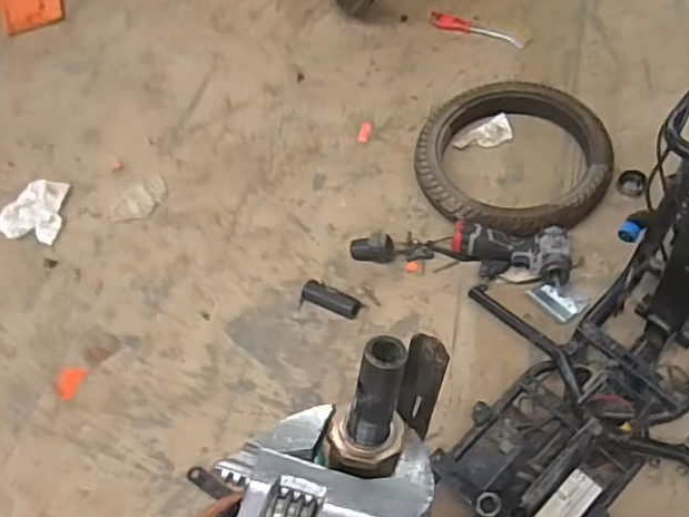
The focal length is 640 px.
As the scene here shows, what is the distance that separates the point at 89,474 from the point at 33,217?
530 mm

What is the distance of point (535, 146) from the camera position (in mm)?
1241

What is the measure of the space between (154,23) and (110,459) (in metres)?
1.057

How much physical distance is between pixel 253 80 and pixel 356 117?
26.1 centimetres

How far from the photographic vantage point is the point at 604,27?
138.5 cm

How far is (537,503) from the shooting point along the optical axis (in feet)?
2.459

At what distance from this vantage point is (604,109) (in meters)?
1.263

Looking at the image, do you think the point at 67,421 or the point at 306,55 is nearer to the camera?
the point at 67,421

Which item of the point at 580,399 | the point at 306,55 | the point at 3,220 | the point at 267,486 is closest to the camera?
the point at 267,486

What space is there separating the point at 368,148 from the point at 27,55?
848mm

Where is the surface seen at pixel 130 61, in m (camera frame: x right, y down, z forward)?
(-0.441, -0.426, 1.601)

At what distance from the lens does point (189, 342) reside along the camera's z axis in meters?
1.145

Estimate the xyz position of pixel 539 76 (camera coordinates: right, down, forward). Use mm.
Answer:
(426, -389, 1346)

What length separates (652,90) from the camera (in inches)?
49.33

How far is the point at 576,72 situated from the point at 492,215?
1.533ft

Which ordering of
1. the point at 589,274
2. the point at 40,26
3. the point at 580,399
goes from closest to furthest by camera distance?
the point at 580,399 → the point at 589,274 → the point at 40,26

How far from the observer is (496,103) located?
1.274 meters

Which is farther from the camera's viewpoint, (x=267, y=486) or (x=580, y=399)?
(x=580, y=399)

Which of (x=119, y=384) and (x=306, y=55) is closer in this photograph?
(x=119, y=384)

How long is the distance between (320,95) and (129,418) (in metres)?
0.741

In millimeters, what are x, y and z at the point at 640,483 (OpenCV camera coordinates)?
(426, 323, 830)

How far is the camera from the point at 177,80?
152.4cm

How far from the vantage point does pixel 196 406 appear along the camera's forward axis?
3.568 ft
